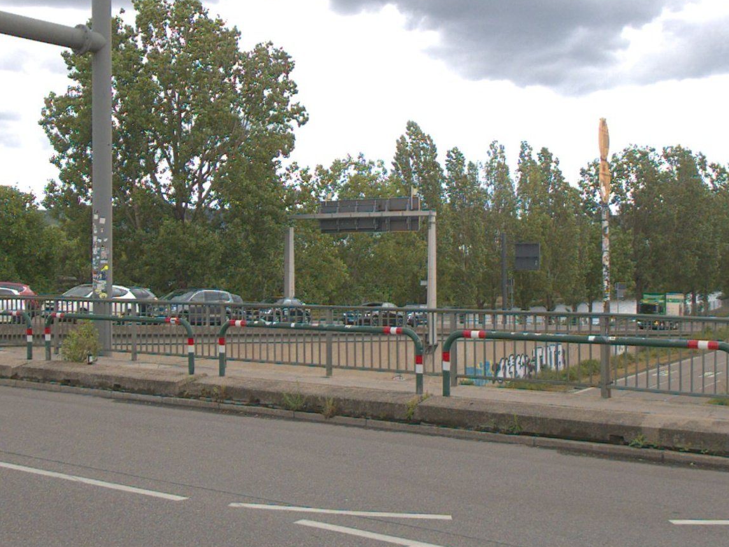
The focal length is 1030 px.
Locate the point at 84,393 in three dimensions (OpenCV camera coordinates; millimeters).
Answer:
(-3839, 1583, 13922)

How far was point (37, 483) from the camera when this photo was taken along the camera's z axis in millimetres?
7781

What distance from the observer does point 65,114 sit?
60774 mm

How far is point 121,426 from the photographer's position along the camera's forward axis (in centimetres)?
1105

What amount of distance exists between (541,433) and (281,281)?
64.6 metres

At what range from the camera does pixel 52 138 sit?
61.0 m

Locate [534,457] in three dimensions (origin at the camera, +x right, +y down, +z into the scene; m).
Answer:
(1.52, 1.58, 9.43)

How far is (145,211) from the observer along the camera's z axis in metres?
61.6

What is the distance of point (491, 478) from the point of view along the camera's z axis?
829cm

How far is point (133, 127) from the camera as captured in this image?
58.7 meters

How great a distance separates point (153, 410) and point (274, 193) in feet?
172

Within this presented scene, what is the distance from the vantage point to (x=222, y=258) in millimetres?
62946

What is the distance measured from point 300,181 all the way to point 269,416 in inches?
2675

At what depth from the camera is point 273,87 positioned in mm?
65313

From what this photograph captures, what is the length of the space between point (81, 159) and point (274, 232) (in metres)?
12.6

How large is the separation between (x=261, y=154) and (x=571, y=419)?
52.5 metres

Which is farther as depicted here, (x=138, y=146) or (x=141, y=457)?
(x=138, y=146)

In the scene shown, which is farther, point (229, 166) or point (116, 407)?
point (229, 166)

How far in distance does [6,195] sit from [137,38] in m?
16.8

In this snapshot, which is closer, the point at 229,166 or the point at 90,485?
the point at 90,485

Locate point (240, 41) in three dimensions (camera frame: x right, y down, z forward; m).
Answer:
(-8.70, -15.53, 71.54)

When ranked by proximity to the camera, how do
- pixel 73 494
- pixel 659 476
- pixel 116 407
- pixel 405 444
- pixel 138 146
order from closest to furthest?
1. pixel 73 494
2. pixel 659 476
3. pixel 405 444
4. pixel 116 407
5. pixel 138 146

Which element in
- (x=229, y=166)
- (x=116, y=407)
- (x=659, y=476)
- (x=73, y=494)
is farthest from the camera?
(x=229, y=166)
